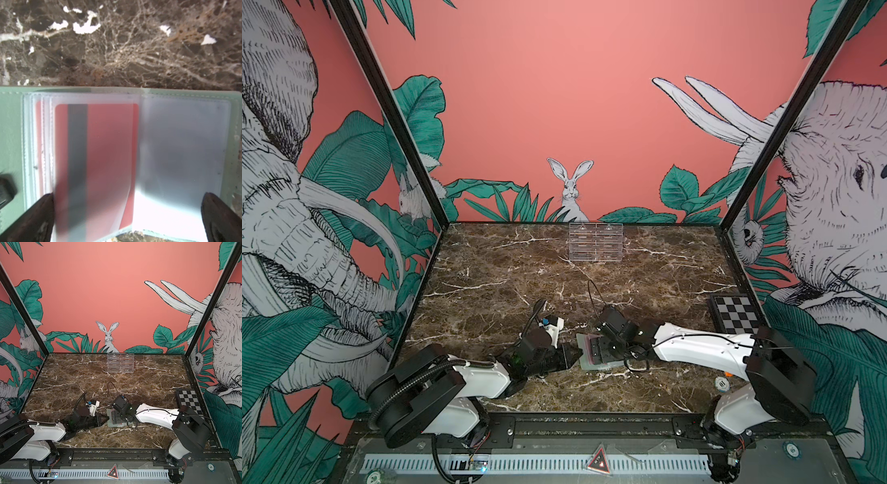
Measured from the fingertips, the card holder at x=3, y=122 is 79 mm away.
